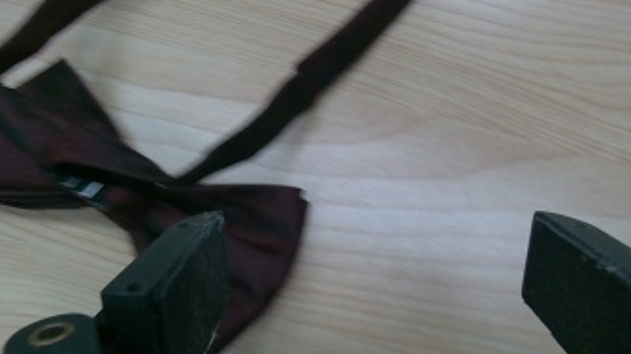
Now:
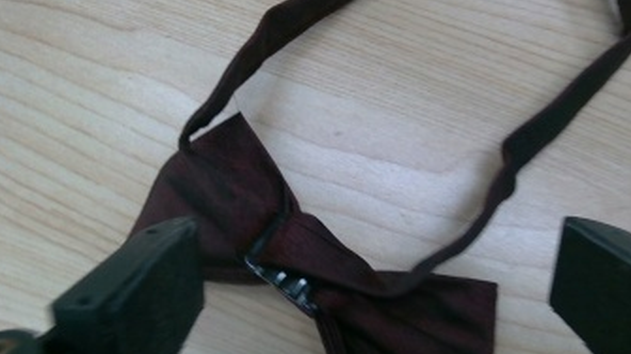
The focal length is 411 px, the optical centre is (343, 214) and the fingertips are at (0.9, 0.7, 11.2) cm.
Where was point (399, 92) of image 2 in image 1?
[219, 35]
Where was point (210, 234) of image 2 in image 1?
[27, 165]
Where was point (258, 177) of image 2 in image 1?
[81, 113]
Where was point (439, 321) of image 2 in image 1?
[252, 228]
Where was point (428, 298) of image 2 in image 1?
[240, 208]
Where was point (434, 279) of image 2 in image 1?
[239, 188]
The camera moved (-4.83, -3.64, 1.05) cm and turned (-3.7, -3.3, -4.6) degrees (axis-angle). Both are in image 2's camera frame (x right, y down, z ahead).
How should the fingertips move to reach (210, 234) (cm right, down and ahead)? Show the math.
Same point in image 1: (27, 165)
Lens distortion: small
Without the rotation = (27, 165) rotated by (3.7, 3.3, 4.6) degrees = (66, 117)
Disparity in x = 66 - 210 = -144 px
Pixels from centre = 66 - 343 = -277 px
Depth = (focal length * move right - pixels from centre * move ahead) / disparity = (411 * (-4.83) - (-277) * 1.05) / (-144) = (-1985.13 - (-290.85)) / (-144) = -1694.28 / (-144) = 11.8 cm
Right of the camera = (x - centre x) * depth / focal length = (210 - 343) * 11.8 / 411 = -3.8 cm
Down from the camera = (y - centre y) * depth / focal length = (234 - 214) * 11.8 / 411 = 0.6 cm
From the fingertips = (right, down, depth) - fingertips = (-3.8, 0.6, 11.8) - (0.9, 0.7, 11.2) = (-4.7, -0.1, 0.6) cm
Between the fingers? maybe
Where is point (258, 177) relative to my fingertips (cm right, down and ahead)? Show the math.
Same point in image 1: (81, 113)
Lens distortion: small
Without the rotation = (81, 113) rotated by (3.7, 3.3, 4.6) degrees = (118, 69)
Disparity in x = 118 - 258 = -140 px
Pixels from centre = 118 - 343 = -225 px
Depth = (focal length * move right - pixels from centre * move ahead) / disparity = (411 * (-4.83) - (-225) * 1.05) / (-140) = (-1985.13 - (-236.25)) / (-140) = -1748.88 / (-140) = 12.5 cm
Right of the camera = (x - centre x) * depth / focal length = (258 - 343) * 12.5 / 411 = -2.6 cm
Down from the camera = (y - centre y) * depth / focal length = (177 - 214) * 12.5 / 411 = -1.1 cm
From the fingertips = (right, down, depth) - fingertips = (-2.6, -1.1, 12.5) - (0.9, 0.7, 11.2) = (-3.5, -1.8, 1.3) cm
Between the fingers? no
